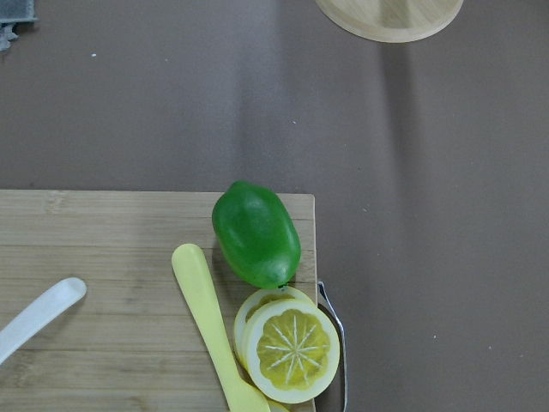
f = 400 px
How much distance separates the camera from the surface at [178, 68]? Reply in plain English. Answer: The camera sees the surface at [178, 68] at a depth of 34.0cm.
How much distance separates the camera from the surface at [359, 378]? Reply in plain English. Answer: The camera sees the surface at [359, 378] at a depth of 26.9cm.
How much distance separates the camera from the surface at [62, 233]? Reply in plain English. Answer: The camera sees the surface at [62, 233] at a depth of 27.7cm.
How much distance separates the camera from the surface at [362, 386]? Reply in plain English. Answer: The camera sees the surface at [362, 386] at a depth of 26.7cm.
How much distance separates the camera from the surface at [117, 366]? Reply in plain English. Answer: The camera sees the surface at [117, 366] at a depth of 25.2cm.
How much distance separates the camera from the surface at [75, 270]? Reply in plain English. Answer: The camera sees the surface at [75, 270] at a depth of 26.9cm.
